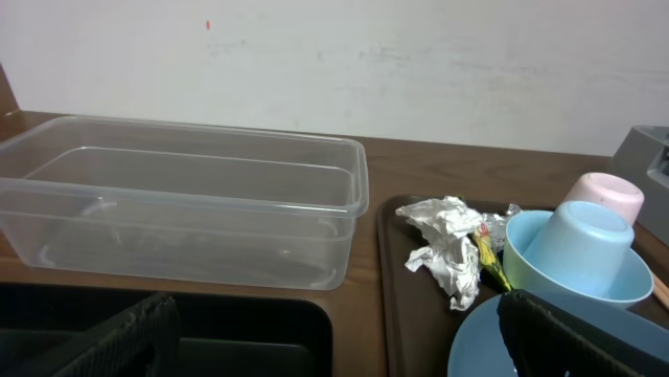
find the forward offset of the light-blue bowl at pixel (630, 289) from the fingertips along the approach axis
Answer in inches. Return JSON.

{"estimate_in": 5.7}

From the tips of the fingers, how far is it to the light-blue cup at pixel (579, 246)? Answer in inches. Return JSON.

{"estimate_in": 10.6}

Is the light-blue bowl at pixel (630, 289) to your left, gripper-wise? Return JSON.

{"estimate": false}

